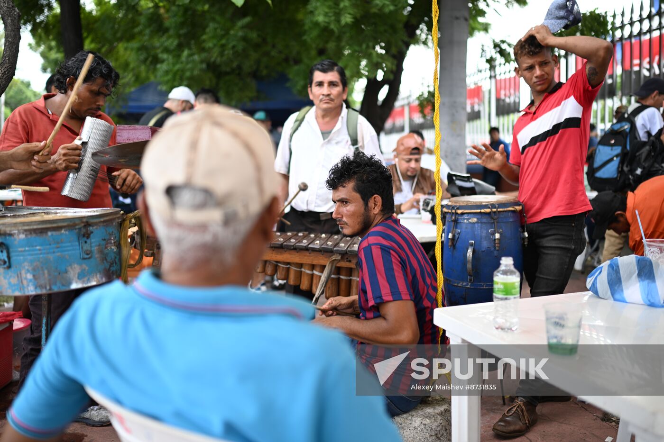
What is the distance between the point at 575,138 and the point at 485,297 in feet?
3.70

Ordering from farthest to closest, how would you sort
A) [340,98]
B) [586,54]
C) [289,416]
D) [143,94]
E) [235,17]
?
[143,94] → [235,17] → [340,98] → [586,54] → [289,416]

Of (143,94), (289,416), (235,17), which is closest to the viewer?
(289,416)

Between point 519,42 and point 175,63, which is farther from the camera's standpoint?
point 175,63

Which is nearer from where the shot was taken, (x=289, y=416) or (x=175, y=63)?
(x=289, y=416)

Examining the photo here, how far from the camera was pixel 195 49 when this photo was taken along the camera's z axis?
8289 millimetres

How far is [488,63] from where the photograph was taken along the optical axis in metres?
8.41

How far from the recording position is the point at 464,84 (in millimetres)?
7113

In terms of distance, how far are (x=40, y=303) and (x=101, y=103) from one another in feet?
3.99

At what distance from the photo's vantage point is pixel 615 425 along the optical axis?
3.25m

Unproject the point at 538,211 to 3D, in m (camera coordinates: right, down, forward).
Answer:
(1.22, -0.05, 3.40)

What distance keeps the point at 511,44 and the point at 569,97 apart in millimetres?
5421

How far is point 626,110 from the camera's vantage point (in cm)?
646

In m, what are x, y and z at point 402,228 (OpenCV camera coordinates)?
(0.32, 0.03, 2.64)

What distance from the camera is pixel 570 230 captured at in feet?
10.8

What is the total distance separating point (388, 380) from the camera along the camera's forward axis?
8.22 feet

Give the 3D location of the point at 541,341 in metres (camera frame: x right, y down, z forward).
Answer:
(0.68, 0.39, 1.85)

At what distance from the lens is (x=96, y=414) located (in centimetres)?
338

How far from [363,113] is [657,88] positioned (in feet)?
15.5

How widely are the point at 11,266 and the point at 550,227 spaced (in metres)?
2.79

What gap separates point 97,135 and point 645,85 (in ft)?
17.1

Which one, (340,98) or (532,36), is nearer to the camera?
(532,36)

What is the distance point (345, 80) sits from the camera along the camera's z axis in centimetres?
473
